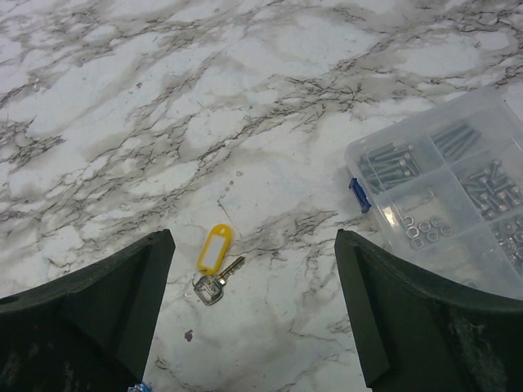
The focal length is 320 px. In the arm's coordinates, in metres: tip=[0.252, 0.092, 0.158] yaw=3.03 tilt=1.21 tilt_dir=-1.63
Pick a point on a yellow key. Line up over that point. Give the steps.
Yellow key: pixel (214, 249)
Where the gripper would land: (284, 273)
Error right in the picture: about -0.063 m
Error up in the picture: about 0.022 m
Picture right, in the arm's axes = (cos(yaw), sin(yaw)) = (cos(3.03), sin(3.03)) = (-0.994, 0.111)
Picture up, in the arm's axes = (-sin(yaw), cos(yaw)) = (-0.111, -0.994)
Move = error right * picture right + error up * picture up = -0.063 * (-0.994, 0.111) + 0.022 * (-0.111, -0.994) = (0.060, -0.029) m
Goal = tip + move = (0.252, 0.092) + (0.060, -0.029) = (0.312, 0.063) m
Distance to move = sqrt(0.060^2 + (-0.029)^2) = 0.067 m
Lined up before the move (within 0.02 m)? 0.067 >= 0.02, so no
